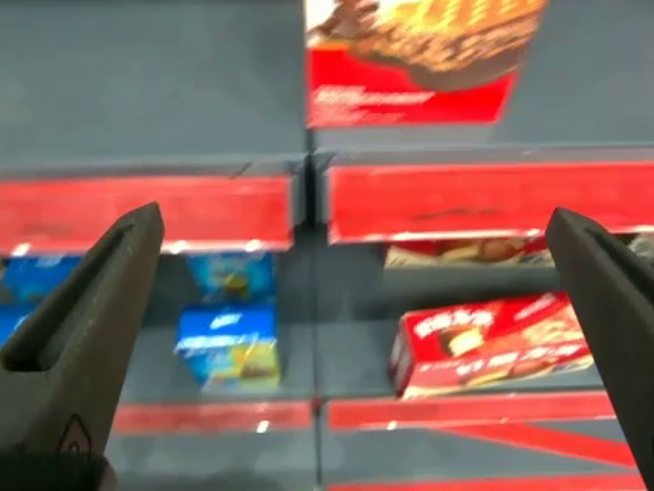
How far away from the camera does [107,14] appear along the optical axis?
1.002 feet

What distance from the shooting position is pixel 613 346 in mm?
98

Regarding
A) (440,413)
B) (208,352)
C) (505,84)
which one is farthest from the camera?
(440,413)

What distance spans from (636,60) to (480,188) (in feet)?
0.428

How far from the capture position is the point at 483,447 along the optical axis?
0.598 meters

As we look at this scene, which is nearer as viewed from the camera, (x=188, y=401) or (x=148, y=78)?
(x=148, y=78)

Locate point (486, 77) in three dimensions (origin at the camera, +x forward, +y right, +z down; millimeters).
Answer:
(229, 74, -78)

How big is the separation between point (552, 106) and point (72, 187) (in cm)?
24.7

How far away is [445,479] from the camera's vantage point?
589 mm

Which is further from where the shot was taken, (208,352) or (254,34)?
(208,352)

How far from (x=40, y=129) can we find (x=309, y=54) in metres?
0.149

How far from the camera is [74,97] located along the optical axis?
267 mm

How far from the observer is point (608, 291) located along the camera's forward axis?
99 millimetres

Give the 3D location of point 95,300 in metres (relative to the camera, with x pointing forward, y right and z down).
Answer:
(0.088, -0.041, 0.010)

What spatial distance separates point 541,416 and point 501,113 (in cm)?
45.0

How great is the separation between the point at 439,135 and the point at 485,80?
0.109 ft

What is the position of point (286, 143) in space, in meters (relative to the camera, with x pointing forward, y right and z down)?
(0.248, -0.020, -0.051)

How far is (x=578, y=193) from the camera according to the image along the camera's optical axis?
0.822 ft

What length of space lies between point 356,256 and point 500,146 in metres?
0.442

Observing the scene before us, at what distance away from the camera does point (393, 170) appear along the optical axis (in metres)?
0.241

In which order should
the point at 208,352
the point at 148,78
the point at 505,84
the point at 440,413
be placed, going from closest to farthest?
the point at 505,84 → the point at 148,78 → the point at 208,352 → the point at 440,413

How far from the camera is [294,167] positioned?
0.244m

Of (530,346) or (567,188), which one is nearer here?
(567,188)
